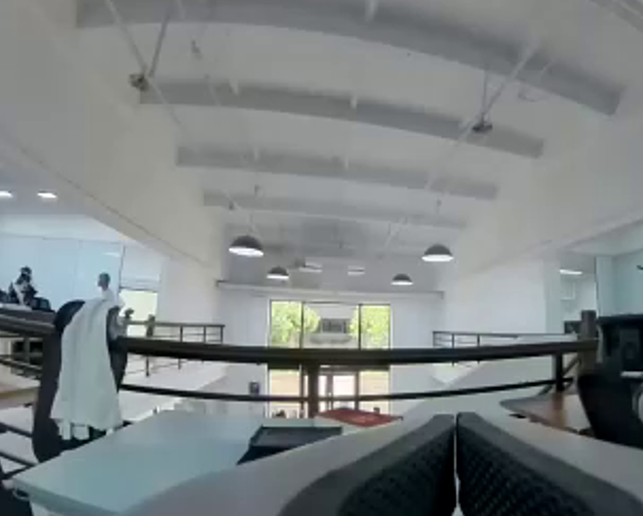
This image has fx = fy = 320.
Q: Tell me: the spot at (293, 430) or the spot at (172, 175), which is nearer the camera?
A: The spot at (293, 430)
Q: Where along the depth axis is the spot at (338, 147), counting from the camera?
A: 5.07 meters
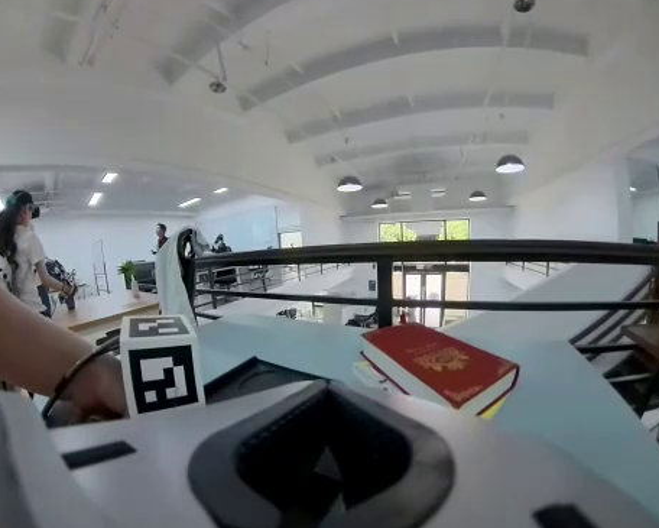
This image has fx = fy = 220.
Q: Tell me: the spot at (253, 371) or the spot at (164, 142), which is nearer the camera?
A: The spot at (253, 371)
Q: Where along the depth axis is the spot at (455, 154), counting from the camera?
A: 5.06 meters
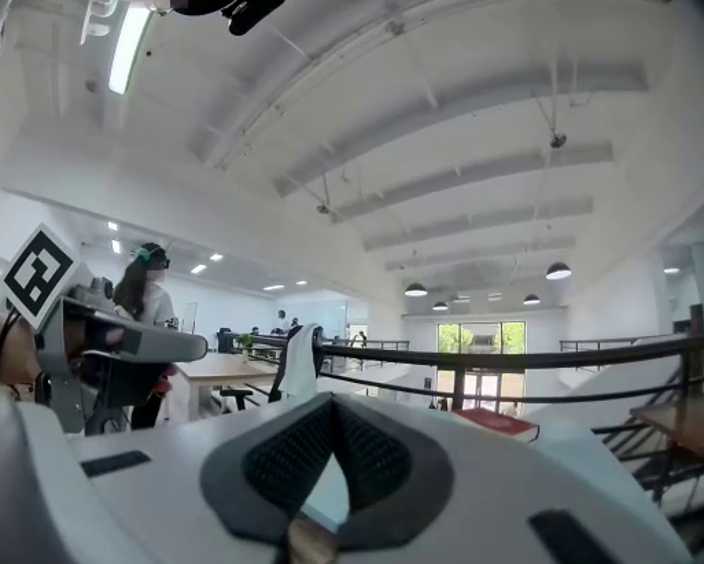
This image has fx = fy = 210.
Q: Tell me: the spot at (157, 210) or the spot at (519, 220), which is nearer the camera?
A: The spot at (157, 210)
Q: Where along the depth axis is the spot at (389, 128), counting from the camera?
A: 2.44 meters
